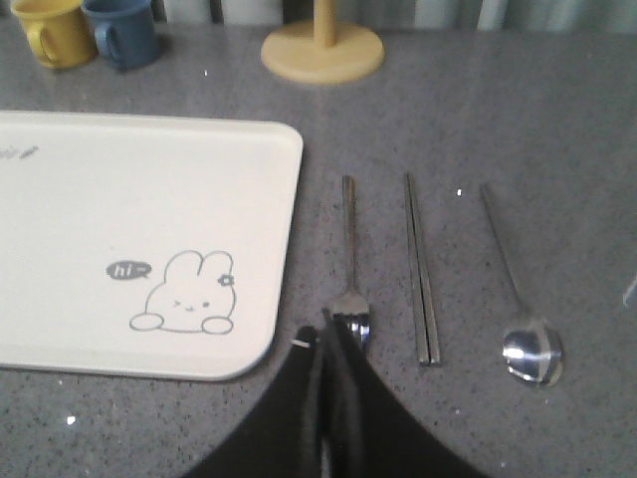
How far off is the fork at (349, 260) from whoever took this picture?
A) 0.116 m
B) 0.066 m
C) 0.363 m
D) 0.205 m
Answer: C
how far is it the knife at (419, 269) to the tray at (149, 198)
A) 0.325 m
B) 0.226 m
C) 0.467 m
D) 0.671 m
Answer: B
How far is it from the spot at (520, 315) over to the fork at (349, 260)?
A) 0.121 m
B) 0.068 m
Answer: A
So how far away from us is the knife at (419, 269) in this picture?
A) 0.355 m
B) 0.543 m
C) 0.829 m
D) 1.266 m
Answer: A
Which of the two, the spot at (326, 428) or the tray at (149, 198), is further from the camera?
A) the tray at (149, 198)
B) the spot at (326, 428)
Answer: A
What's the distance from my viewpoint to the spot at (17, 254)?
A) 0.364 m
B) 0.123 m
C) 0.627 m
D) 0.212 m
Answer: A
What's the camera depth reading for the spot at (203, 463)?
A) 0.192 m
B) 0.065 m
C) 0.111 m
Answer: B
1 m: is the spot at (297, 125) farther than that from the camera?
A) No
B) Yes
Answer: A
